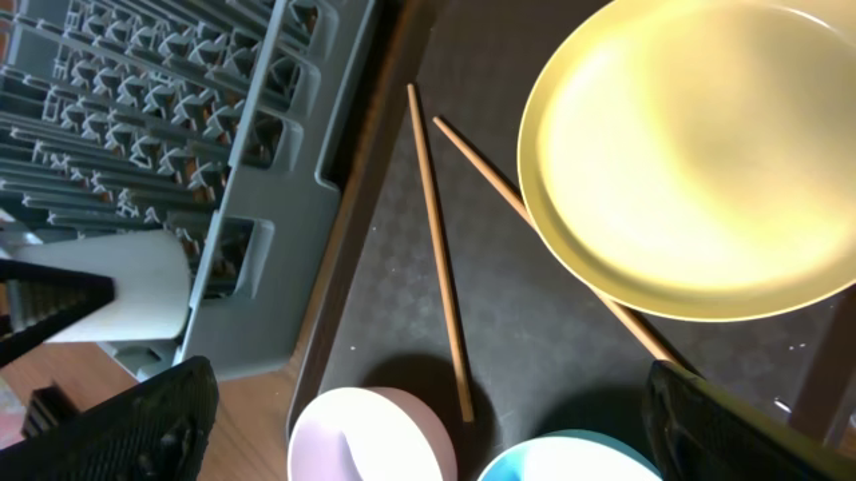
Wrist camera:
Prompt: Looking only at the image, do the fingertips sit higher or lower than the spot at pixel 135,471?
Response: higher

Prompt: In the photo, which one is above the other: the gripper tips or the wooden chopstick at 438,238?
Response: the wooden chopstick at 438,238

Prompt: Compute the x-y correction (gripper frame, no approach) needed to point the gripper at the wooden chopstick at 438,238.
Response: right 0.3 inches / down 2.1 inches

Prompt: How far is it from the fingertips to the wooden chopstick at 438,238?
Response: about 8.3 inches

